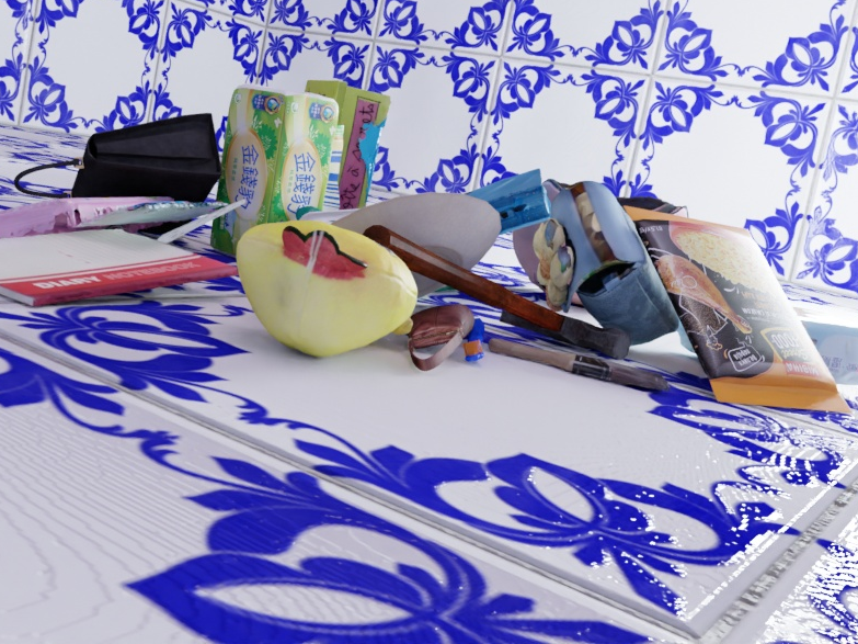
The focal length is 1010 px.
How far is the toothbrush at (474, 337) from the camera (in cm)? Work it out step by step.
Opposite edges: (475, 318), (473, 362)
Real span across the line of sight ≈ 3.8 cm
Apparent span = √((475 − 473)² + (362 − 318)²) = 44 px
Depth = focal length × real span / apparent span = 1010 × 3.8 / 44 = 87.2 cm
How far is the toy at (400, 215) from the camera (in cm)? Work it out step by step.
Opposite edges: (312, 219), (458, 195)
Real span across the line of sight ≈ 15.8 cm
Apparent span = √((458 − 312)² + (219 − 195)²) = 148 px
Depth = focal length × real span / apparent span = 1010 × 15.8 / 148 = 107.8 cm
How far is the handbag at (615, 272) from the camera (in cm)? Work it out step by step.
Opposite edges: (561, 187), (635, 344)
Real span across the line of sight ≈ 17.2 cm
Apparent span = √((635 − 561)² + (344 − 187)²) = 174 px
Depth = focal length × real span / apparent span = 1010 × 17.2 / 174 = 99.8 cm
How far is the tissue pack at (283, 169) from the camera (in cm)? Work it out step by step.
Opposite edges: (234, 90), (233, 254)
Real span across the line of sight ≈ 18.5 cm
Apparent span = √((234 − 233)² + (254 − 90)²) = 164 px
Depth = focal length × real span / apparent span = 1010 × 18.5 / 164 = 113.9 cm
